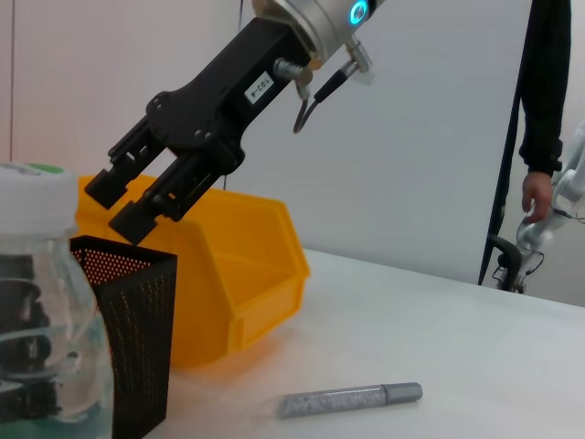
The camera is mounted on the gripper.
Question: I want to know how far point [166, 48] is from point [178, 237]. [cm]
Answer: approx. 38.1 centimeters

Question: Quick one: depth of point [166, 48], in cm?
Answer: approx. 69.4 centimeters

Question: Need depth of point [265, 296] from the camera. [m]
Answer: approx. 0.427 meters

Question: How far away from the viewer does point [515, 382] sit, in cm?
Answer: approx. 47.6 centimeters

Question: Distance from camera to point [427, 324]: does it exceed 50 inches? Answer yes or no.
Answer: no

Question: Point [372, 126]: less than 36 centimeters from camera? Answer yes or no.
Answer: no

